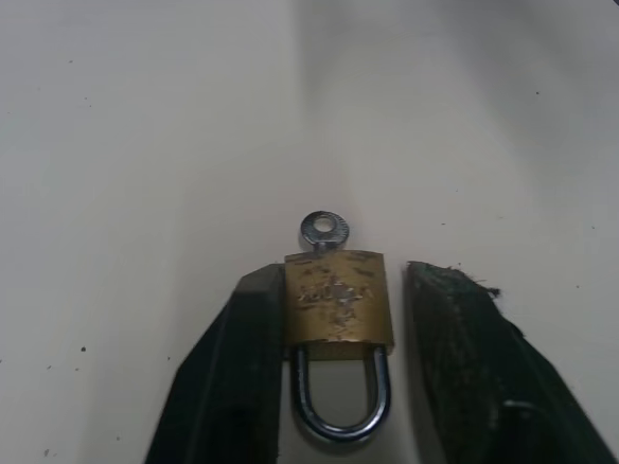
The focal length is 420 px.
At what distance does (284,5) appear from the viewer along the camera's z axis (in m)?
0.171

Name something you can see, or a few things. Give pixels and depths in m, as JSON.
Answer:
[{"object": "key", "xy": [325, 230], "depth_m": 0.108}, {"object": "brass padlock", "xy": [336, 307], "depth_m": 0.086}]

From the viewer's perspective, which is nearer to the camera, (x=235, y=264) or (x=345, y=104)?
(x=235, y=264)

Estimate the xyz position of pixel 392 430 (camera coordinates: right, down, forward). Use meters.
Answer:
(0.017, 0.040, 0.082)

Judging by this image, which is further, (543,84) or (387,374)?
(543,84)

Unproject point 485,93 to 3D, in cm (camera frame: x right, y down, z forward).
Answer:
(5.8, -4.5, 13.6)

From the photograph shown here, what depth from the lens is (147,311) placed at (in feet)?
0.327

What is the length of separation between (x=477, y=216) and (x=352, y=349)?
0.168ft

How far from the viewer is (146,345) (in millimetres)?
95

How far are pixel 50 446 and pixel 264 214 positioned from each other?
0.232ft

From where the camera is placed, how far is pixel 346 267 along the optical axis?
0.301ft

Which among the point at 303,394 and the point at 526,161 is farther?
the point at 526,161

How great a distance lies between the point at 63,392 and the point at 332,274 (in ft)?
0.214

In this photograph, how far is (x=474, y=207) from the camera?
11.2cm

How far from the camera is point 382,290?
91 millimetres

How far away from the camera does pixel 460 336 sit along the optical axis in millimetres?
75

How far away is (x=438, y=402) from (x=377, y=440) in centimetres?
1.5

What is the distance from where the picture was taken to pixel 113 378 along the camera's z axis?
0.302 feet
